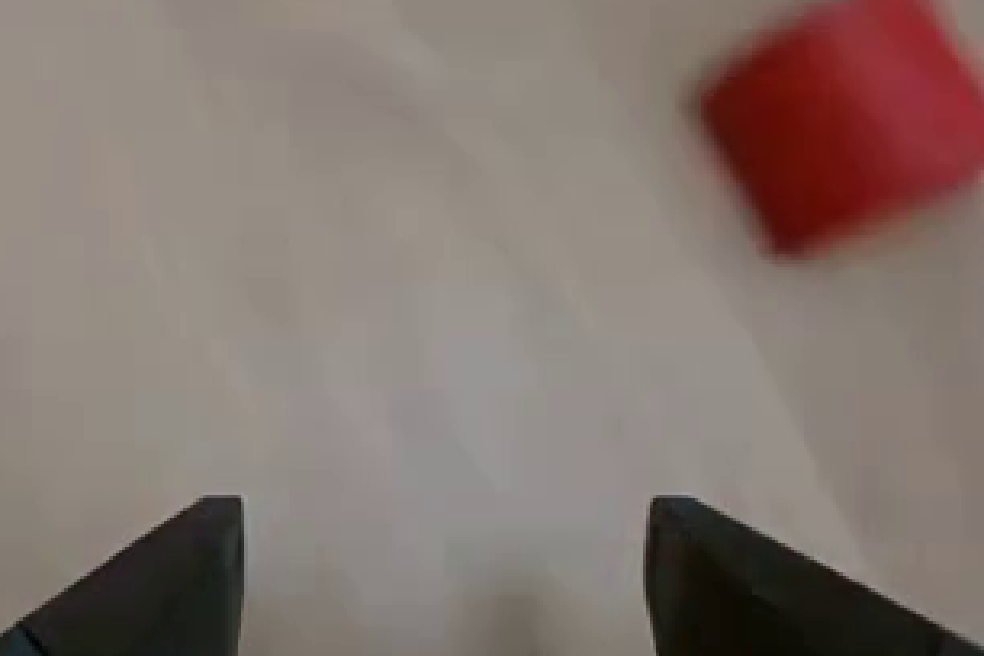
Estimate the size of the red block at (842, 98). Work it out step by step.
Actual span ≈ 3.2 cm
Edges: (794, 14), (910, 215)
Span in the image = √((910 - 794)² + (215 - 14)²) = 232 px
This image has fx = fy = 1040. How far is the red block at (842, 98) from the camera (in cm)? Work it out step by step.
Distance = focal length · actual span / span in the image = 1040 · 3.2 / 232 = 14.3 cm
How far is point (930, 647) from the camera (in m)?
0.070
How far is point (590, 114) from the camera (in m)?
0.155
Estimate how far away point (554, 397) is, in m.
0.142
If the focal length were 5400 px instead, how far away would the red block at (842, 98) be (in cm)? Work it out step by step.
Distance = focal length · actual span / span in the image = 5400 · 3.2 / 232 = 74.5 cm
